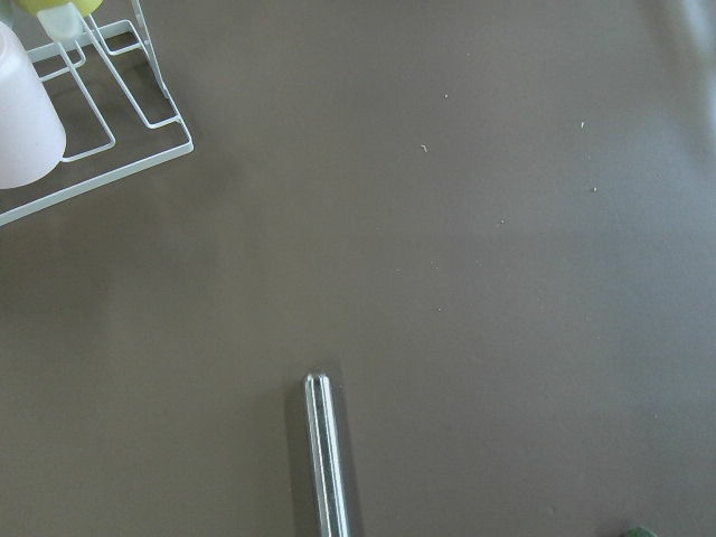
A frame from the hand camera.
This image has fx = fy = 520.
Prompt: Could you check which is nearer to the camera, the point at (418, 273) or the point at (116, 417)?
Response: The point at (116, 417).

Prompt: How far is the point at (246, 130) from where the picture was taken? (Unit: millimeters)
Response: 469 millimeters.

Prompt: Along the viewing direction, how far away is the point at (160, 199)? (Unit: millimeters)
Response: 439 millimeters.

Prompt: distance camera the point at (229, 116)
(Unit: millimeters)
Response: 469 millimeters.

